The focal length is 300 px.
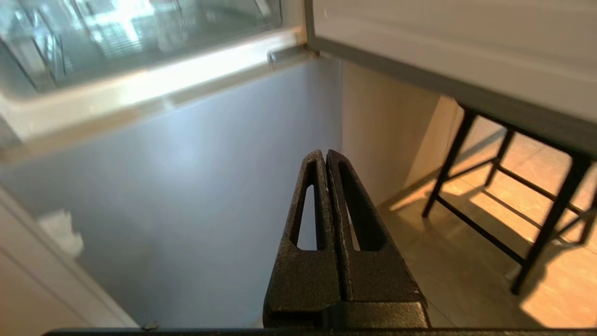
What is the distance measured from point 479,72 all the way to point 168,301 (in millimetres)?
753

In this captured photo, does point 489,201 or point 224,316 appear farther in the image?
point 489,201

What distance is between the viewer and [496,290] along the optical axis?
104.1 centimetres

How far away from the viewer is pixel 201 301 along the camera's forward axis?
76.1 centimetres

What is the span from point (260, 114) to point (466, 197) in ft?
3.789

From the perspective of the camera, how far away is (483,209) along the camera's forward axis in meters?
1.314

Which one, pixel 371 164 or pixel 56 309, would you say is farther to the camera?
pixel 371 164

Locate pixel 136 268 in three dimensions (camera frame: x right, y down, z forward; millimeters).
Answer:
(-334, 203, 607)

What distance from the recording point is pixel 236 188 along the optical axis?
65.8cm

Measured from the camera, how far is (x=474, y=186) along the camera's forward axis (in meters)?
1.408

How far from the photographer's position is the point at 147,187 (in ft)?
1.777

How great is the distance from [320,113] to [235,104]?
0.696 ft

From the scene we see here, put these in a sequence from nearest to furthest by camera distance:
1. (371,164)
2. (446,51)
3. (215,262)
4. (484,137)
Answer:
(446,51) < (215,262) < (371,164) < (484,137)

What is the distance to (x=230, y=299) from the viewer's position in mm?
821

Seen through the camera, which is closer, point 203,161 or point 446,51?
point 446,51

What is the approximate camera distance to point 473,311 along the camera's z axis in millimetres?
987

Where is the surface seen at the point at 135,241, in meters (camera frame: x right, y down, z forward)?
(-0.320, 0.141, 0.577)

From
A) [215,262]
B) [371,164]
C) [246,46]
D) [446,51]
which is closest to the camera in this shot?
[446,51]

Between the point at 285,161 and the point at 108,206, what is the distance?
36.2cm

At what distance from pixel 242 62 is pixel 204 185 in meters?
0.253

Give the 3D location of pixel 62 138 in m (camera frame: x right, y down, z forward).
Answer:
(-0.369, -0.047, 0.461)

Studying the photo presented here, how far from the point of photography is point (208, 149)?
57.3cm

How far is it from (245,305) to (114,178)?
0.556m
